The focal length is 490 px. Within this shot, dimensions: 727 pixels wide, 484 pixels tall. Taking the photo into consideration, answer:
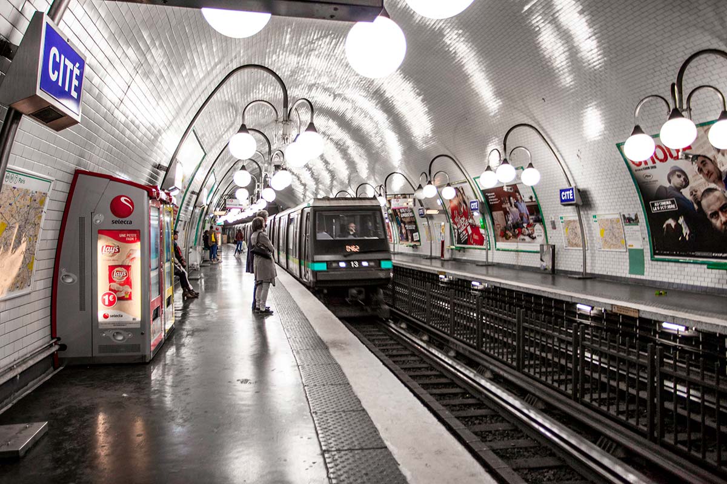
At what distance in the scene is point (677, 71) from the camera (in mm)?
8445

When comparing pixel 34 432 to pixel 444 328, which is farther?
pixel 444 328

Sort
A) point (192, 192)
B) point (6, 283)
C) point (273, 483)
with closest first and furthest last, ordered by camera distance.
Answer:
point (273, 483) < point (6, 283) < point (192, 192)

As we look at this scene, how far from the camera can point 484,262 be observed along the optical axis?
61.2 feet

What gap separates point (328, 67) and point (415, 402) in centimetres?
1210

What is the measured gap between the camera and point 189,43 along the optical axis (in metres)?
7.35

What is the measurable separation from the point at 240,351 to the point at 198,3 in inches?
196

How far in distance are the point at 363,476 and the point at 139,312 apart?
3.80m

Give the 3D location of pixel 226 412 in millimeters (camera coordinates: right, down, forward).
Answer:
(-1176, 1473, 4246)

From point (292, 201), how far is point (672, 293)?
137 ft

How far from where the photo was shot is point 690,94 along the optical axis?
701 cm

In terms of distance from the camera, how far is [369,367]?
550cm

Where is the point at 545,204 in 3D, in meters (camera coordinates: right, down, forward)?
(5.23, -1.09, 14.17)

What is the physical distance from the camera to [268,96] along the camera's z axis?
15352 millimetres

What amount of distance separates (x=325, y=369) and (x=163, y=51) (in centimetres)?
472

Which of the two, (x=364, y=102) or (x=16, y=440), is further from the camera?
(x=364, y=102)

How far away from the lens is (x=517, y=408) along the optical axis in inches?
237

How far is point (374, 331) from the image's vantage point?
1134 centimetres

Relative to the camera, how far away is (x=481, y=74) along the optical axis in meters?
11.7

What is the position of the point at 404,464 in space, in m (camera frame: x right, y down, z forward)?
(0.27, 1.44, 3.19)

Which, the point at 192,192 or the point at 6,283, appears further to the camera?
the point at 192,192

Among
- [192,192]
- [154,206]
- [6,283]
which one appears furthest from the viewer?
[192,192]

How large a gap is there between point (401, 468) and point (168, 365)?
3.69m
